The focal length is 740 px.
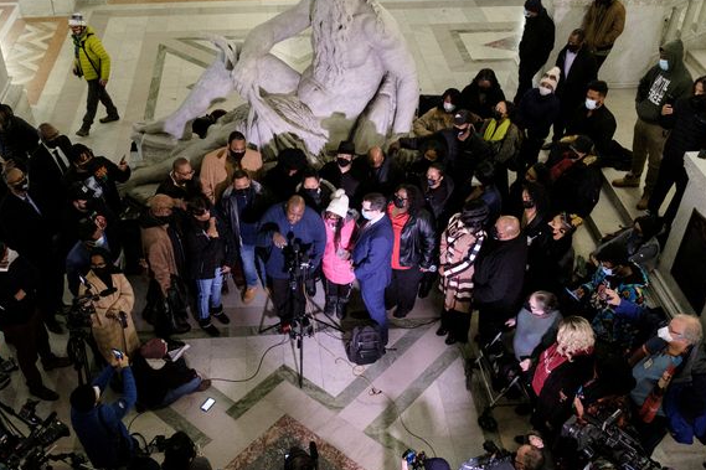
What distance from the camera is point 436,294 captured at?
6.88 metres

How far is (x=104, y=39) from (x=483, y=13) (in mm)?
6157

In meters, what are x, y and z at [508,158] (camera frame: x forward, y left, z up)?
(7.03, -1.44, 0.71)

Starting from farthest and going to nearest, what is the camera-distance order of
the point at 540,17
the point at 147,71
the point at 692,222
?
the point at 147,71
the point at 540,17
the point at 692,222

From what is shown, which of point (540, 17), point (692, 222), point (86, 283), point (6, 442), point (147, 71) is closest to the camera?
point (6, 442)

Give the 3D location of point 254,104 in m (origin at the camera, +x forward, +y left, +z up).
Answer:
(6.63, 0.88, 1.17)

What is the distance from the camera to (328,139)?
6.91m

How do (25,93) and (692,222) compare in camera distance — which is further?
(25,93)

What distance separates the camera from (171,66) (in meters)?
10.9

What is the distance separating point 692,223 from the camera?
597cm

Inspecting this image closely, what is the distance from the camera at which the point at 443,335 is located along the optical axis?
6444 mm

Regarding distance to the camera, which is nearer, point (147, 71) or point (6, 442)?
point (6, 442)

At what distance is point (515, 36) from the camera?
11.7 metres

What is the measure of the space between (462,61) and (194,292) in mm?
6423

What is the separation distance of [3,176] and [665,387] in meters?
5.19

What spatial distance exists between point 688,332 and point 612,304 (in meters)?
0.69

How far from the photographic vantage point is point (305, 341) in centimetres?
635

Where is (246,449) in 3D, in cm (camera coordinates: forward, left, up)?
(542, 79, -159)

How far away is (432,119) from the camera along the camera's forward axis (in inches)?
286

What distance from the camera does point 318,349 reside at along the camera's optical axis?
20.6 feet

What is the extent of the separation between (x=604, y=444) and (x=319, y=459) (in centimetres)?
199

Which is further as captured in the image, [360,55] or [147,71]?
[147,71]

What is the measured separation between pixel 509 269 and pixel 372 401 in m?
1.49
